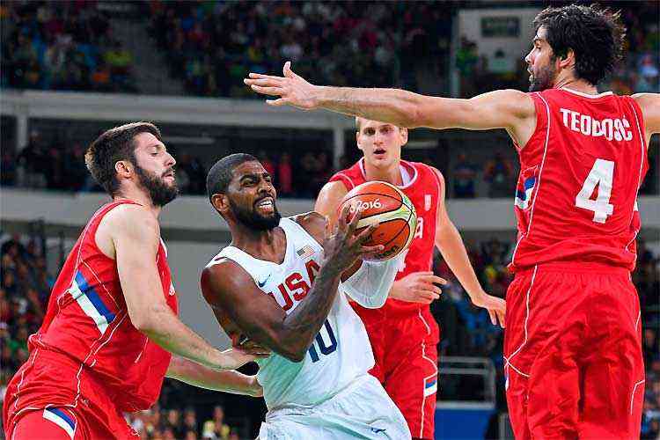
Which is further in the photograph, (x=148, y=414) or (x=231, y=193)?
(x=148, y=414)

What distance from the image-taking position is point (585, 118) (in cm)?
526

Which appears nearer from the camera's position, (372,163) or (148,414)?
(372,163)

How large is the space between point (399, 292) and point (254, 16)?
2074 centimetres

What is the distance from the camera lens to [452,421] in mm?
17688

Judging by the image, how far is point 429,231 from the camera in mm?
7496

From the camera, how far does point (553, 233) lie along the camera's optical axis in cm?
526

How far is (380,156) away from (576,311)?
2544 mm

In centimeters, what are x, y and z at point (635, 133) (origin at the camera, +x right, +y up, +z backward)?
(157, 44, -536)

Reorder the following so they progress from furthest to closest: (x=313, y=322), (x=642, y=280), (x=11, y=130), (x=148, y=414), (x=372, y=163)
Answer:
(x=11, y=130) → (x=642, y=280) → (x=148, y=414) → (x=372, y=163) → (x=313, y=322)

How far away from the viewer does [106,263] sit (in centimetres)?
540

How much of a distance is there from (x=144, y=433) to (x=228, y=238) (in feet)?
28.0

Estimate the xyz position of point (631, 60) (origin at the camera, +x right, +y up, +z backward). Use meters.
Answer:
(7.09, 3.76, -24.61)

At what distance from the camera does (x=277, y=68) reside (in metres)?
24.8

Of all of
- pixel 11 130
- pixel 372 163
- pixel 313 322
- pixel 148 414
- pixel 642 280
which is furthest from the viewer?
pixel 11 130

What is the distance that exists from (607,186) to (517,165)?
19.9 metres

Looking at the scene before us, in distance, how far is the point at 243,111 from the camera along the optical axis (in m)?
24.2

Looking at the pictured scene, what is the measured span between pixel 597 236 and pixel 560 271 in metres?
0.26

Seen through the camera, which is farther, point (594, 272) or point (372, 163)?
point (372, 163)

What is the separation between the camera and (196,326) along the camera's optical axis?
21.9 meters

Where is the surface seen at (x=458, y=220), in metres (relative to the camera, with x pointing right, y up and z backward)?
(2.86, -0.01, -23.19)

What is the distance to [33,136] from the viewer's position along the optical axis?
22.2m

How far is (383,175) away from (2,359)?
10982 mm
